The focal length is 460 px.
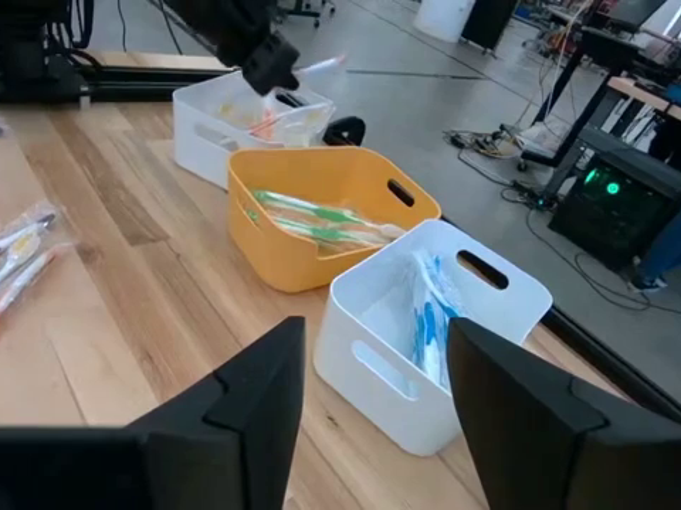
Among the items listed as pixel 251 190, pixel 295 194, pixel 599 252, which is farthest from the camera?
pixel 599 252

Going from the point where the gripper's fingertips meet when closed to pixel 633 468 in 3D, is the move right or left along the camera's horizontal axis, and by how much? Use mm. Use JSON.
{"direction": "right", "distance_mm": 22}

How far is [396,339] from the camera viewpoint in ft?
1.394

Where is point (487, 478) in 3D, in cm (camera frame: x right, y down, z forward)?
(2.7, 4.1, 8.5)

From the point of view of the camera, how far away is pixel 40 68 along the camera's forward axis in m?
0.537

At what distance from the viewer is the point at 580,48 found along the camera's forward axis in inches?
128.86

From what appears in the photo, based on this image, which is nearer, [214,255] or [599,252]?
[214,255]

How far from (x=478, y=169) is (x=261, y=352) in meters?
3.453

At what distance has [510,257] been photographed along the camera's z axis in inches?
97.82

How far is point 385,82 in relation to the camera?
4182mm

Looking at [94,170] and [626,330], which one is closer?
[94,170]

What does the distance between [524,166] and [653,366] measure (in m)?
1.889

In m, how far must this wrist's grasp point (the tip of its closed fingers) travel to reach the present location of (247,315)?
0.306

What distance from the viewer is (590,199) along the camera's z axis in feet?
9.124

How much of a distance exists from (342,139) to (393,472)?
496 mm

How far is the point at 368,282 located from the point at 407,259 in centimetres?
5.9

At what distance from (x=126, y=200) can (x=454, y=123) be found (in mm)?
3748

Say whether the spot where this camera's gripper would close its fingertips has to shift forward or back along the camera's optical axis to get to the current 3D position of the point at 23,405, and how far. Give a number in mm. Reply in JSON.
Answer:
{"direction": "forward", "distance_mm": 173}

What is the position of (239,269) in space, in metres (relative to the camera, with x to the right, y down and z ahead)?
(-0.097, 0.014, 0.440)

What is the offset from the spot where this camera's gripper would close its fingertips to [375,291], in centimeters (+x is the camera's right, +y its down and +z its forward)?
(2.3, 1.5, 32.5)

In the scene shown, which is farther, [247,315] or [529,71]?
[529,71]

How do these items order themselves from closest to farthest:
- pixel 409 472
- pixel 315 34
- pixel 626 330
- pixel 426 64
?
1. pixel 409 472
2. pixel 626 330
3. pixel 315 34
4. pixel 426 64

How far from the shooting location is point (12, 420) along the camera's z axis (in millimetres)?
273

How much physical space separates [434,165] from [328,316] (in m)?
2.949

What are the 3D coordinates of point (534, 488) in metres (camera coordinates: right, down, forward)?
(0.029, 0.035, 0.069)

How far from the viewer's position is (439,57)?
5.105 m

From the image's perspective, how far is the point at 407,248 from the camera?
1.419 ft
